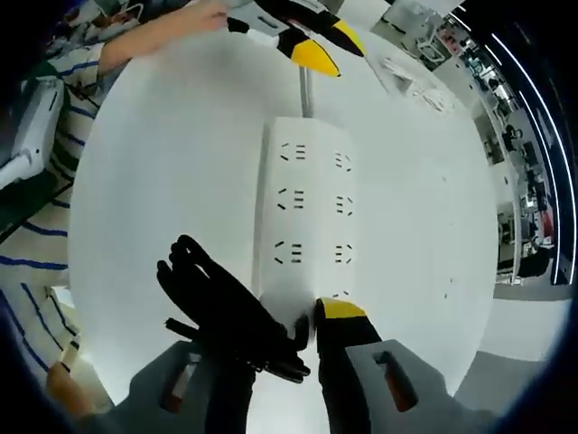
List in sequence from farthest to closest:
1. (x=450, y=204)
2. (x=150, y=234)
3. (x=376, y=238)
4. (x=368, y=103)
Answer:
1. (x=450, y=204)
2. (x=368, y=103)
3. (x=376, y=238)
4. (x=150, y=234)

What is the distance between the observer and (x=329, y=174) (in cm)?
17.0

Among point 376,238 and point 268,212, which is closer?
point 268,212

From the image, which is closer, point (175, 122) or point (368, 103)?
point (175, 122)

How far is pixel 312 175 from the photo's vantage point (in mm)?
166

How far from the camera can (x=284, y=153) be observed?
0.547ft

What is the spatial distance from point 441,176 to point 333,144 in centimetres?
26.3

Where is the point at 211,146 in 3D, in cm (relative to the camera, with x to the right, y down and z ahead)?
(-7.7, -7.1, 17.4)

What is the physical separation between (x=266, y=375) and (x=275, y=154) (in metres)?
0.240

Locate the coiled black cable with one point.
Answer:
(226, 307)

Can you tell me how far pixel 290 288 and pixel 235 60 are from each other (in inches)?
11.50

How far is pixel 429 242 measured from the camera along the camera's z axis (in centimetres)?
23.7

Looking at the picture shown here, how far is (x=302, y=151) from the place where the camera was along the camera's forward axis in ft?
0.549

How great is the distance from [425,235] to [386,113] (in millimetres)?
204

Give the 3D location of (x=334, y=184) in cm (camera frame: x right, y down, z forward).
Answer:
(4.3, -2.8, 17.0)

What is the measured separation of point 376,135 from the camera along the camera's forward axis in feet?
0.758

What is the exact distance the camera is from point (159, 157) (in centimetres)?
15.9

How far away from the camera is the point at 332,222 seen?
16.5 cm
